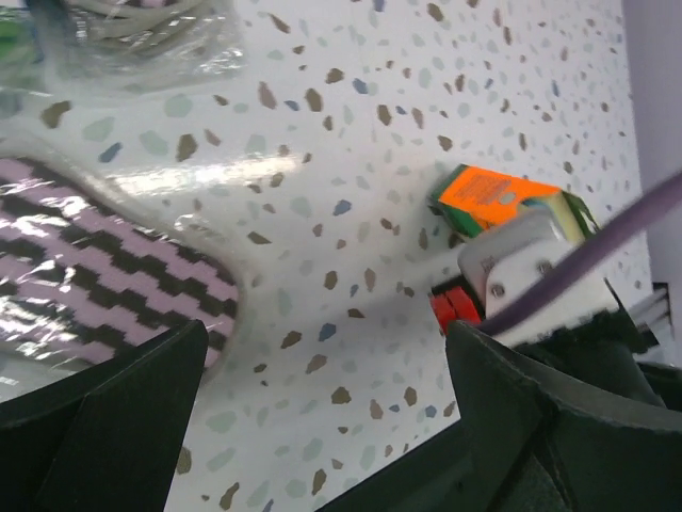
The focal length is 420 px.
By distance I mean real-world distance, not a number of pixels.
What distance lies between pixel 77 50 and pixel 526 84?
1.479 feet

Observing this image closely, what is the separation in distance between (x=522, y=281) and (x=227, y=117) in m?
0.231

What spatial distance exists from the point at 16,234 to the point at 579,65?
635mm

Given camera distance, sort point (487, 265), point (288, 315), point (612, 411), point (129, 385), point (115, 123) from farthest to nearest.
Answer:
point (288, 315), point (115, 123), point (487, 265), point (129, 385), point (612, 411)

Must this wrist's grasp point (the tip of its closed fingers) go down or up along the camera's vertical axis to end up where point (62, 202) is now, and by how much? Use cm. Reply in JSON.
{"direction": "up", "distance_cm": 5.2}

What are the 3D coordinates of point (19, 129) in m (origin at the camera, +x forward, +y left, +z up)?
(0.231, 0.184, 0.073)

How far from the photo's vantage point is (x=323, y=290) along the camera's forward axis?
0.337 metres

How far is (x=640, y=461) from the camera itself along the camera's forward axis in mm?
53

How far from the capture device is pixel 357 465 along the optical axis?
35.5cm

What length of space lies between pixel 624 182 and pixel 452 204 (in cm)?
42.1

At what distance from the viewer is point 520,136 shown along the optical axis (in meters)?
0.479

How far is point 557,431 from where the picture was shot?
0.074 m

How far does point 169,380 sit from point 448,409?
354 millimetres

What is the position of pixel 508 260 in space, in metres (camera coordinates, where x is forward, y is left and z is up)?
(0.162, -0.063, -0.001)

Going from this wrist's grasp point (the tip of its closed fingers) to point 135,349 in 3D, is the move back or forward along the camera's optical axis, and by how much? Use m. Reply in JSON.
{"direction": "back", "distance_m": 0.037}

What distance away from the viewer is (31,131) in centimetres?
23.4

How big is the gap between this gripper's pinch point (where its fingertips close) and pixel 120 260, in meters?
0.125

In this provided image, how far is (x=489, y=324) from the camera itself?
163mm

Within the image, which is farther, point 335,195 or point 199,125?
point 335,195

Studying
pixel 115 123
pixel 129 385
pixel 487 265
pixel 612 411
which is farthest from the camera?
pixel 115 123

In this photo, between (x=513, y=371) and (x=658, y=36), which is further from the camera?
(x=658, y=36)

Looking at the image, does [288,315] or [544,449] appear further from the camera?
[288,315]

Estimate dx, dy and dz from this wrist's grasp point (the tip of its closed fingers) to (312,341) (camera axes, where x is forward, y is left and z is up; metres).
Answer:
(0.184, 0.020, -0.041)

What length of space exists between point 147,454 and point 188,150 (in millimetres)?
223

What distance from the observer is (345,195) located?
0.349 m

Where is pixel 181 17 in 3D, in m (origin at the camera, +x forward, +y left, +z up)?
(0.242, 0.098, 0.142)

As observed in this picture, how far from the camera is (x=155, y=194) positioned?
269mm
